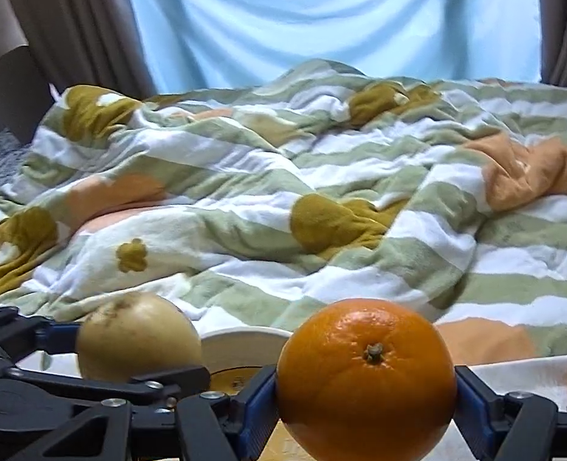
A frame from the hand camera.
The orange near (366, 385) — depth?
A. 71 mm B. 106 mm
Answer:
B
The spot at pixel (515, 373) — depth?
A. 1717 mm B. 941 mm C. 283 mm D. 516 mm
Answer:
C
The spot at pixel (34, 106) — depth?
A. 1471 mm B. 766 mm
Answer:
A
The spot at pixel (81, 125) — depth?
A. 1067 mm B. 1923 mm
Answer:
A
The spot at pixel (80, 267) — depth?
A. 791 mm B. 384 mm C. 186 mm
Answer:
A
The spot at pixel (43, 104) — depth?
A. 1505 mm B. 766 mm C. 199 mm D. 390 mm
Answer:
A
